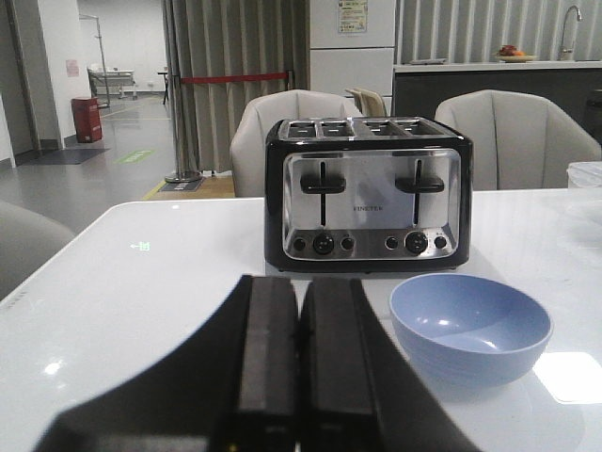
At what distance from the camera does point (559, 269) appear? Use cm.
Around 60.7cm.

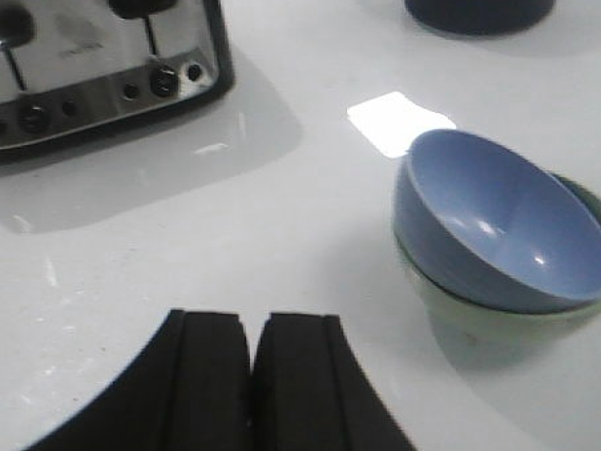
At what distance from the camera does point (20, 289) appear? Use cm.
Around 46.4cm.

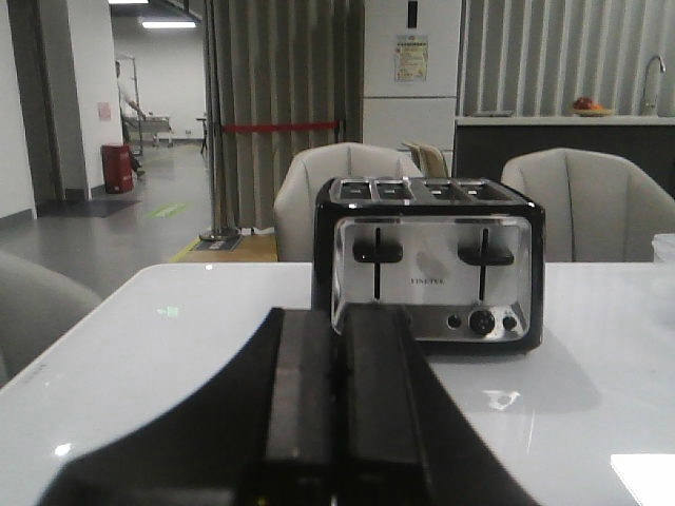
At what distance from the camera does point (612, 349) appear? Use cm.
Around 61.9cm.

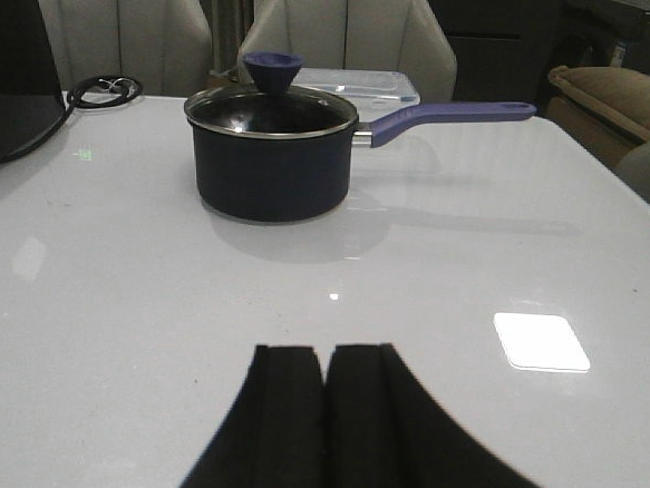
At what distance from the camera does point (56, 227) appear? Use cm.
Around 49.7cm.

